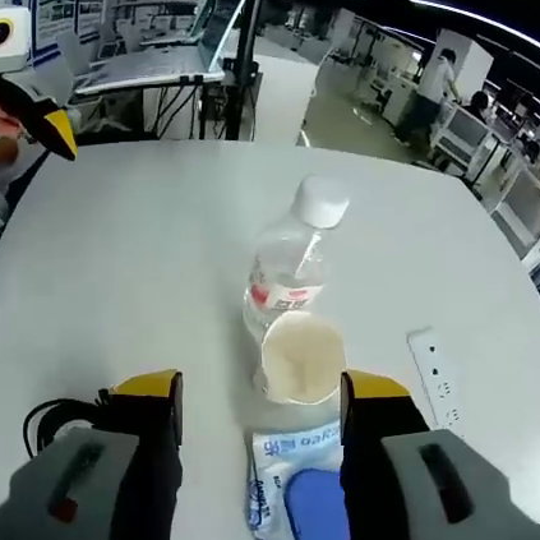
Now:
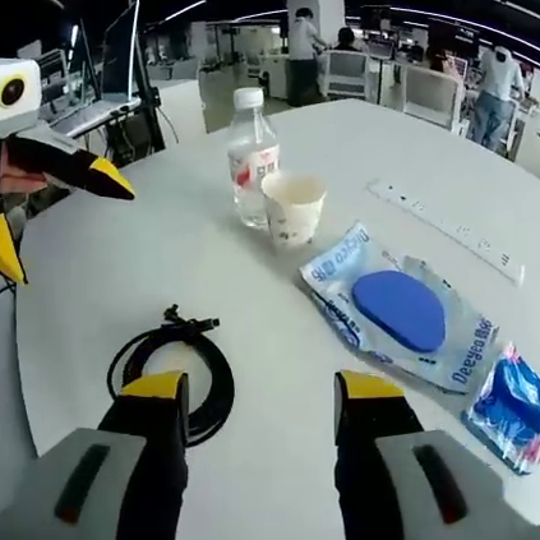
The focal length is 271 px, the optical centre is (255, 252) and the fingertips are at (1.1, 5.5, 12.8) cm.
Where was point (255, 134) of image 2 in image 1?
[303, 258]
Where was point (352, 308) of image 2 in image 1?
[279, 495]
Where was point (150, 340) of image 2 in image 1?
[61, 408]
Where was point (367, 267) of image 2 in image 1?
[321, 463]
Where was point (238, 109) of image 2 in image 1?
[300, 218]
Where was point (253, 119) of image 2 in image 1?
[310, 237]
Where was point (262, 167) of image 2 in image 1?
[286, 302]
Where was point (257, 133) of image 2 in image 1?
[304, 259]
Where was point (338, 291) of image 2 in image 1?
[277, 474]
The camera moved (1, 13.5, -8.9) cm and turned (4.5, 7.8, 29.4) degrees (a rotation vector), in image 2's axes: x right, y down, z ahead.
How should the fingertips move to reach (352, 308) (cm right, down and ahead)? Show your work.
In image 1: (279, 495)
Lens distortion: too large to triangulate
Estimated depth ≈ 24.2 cm
Right of the camera ≈ 9.3 cm
Down from the camera ≈ 5.3 cm
From the fingertips = (right, down, depth) − fingertips = (9.3, 5.3, 24.2) − (1.1, 5.5, 12.8) = (8.2, -0.2, 11.4) cm
Between the fingers? no
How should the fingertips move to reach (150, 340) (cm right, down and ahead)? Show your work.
In image 1: (61, 408)
Lens distortion: too large to triangulate
Estimated depth ≈ 22.7 cm
Right of the camera ≈ -9.7 cm
Down from the camera ≈ 8.1 cm
From the fingertips = (right, down, depth) − fingertips = (-9.7, 8.1, 22.7) − (1.1, 5.5, 12.8) = (-10.8, 2.6, 9.9) cm
Between the fingers? no
